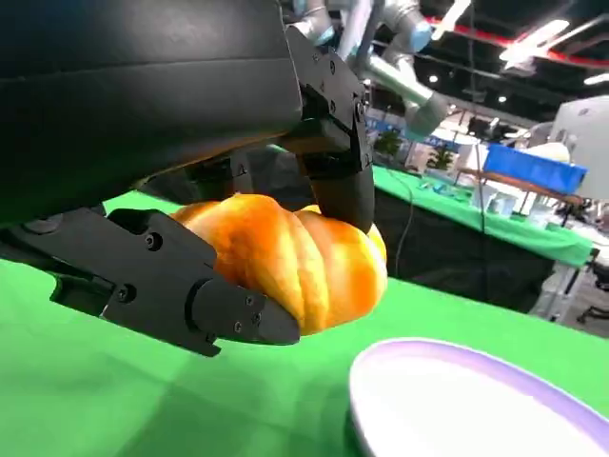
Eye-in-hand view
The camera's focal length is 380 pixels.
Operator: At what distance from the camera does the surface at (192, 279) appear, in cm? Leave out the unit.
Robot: 9.5
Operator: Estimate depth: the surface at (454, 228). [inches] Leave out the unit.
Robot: 36.1
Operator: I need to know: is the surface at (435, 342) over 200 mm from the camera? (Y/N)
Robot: Y
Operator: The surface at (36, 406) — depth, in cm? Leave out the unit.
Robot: 17.7
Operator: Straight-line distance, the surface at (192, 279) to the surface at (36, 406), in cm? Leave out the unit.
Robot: 14.8
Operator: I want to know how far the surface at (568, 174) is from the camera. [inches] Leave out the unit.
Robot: 37.3
